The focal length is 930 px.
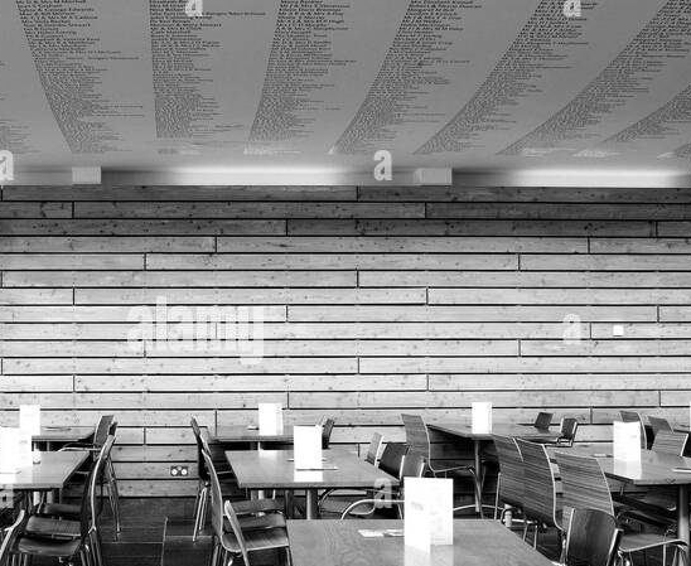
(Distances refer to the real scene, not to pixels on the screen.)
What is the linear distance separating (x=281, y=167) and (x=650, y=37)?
4137mm

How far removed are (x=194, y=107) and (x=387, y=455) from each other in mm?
3102

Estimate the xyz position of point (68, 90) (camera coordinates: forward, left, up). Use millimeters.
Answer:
(6642, 1983, 1373)

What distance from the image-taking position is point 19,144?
8.06 meters

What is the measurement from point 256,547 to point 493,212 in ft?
21.8

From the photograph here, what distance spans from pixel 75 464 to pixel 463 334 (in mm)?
5504

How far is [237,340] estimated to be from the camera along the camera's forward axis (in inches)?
384

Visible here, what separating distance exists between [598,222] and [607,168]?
630mm

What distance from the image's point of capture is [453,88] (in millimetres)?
7051

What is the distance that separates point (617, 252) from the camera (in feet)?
34.5

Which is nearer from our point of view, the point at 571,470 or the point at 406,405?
the point at 571,470

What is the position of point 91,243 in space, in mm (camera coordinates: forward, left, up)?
(9535, 2642, 408)

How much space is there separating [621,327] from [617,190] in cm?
142

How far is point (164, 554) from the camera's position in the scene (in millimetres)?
6586

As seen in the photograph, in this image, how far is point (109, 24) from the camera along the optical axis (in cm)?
551

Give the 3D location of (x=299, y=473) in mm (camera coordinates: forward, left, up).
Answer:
(5022, 252, -1037)

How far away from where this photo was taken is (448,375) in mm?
10128

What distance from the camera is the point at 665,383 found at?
34.5ft

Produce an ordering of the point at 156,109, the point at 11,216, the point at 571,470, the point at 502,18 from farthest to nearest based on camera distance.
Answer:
the point at 11,216 > the point at 156,109 > the point at 502,18 > the point at 571,470

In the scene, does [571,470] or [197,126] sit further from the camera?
[197,126]

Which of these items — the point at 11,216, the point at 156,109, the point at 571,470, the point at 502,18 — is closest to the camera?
the point at 571,470

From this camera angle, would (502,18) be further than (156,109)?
No

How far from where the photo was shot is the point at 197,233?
384 inches
